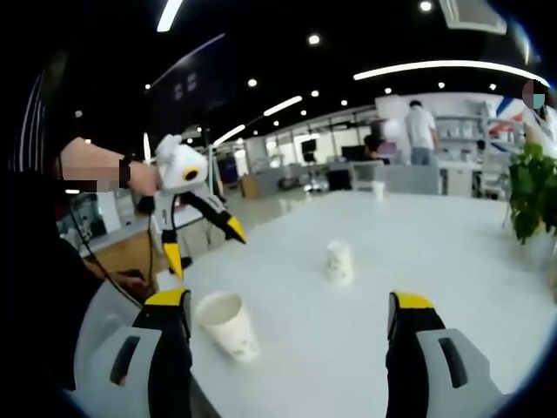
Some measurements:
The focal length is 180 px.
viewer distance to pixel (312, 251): 54.4 cm
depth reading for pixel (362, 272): 39.4 cm
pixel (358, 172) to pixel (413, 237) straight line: 193.1 cm
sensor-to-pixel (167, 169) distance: 21.5 cm
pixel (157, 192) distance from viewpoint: 23.1 cm
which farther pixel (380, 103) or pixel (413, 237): pixel (380, 103)
